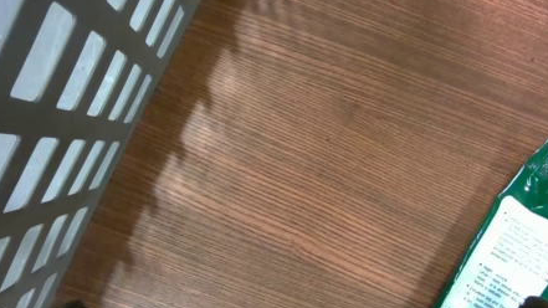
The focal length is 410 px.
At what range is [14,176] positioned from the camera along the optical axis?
0.143 m

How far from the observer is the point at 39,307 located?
0.234m

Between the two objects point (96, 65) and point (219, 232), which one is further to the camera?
point (219, 232)

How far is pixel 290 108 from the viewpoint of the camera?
25.3 cm

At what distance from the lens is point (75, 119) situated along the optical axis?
6.63 inches

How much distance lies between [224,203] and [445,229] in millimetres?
140

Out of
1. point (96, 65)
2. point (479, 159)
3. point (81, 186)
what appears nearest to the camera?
point (96, 65)

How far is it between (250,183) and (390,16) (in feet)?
0.447

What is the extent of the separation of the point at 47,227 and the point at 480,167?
0.796 feet

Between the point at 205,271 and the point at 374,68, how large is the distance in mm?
165

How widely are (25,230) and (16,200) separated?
0.025m

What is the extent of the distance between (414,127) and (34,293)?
9.18 inches

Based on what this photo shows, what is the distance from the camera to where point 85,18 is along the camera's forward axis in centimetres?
14.0

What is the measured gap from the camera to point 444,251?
24.4 cm

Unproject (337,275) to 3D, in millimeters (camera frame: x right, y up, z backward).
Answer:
(40, -76, -247)

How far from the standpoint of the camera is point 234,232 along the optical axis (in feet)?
0.825

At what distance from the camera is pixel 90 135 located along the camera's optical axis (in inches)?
7.54

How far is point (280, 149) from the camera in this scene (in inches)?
9.94

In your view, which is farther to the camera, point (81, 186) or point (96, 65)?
point (81, 186)

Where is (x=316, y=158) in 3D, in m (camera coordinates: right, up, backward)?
(0.027, -0.003, -0.251)

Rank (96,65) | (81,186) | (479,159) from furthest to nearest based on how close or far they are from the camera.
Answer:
(479,159) → (81,186) → (96,65)

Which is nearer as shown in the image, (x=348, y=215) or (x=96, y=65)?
(x=96, y=65)

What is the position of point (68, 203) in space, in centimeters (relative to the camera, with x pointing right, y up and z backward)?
(-10.1, -2.5, -20.6)
